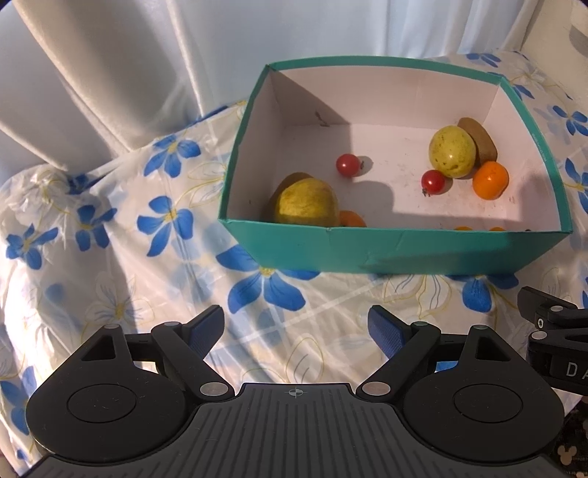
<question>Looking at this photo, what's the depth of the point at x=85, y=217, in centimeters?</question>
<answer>about 34.1 centimeters</answer>
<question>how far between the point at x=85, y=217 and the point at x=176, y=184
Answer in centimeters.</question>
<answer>about 17.1 centimeters</answer>
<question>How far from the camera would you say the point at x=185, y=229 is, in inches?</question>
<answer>about 12.5 inches</answer>
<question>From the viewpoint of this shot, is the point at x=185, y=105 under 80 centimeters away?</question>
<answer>yes</answer>
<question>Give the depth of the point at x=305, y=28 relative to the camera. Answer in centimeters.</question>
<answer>about 30.2 centimeters</answer>
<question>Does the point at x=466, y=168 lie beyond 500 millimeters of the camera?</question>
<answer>no</answer>
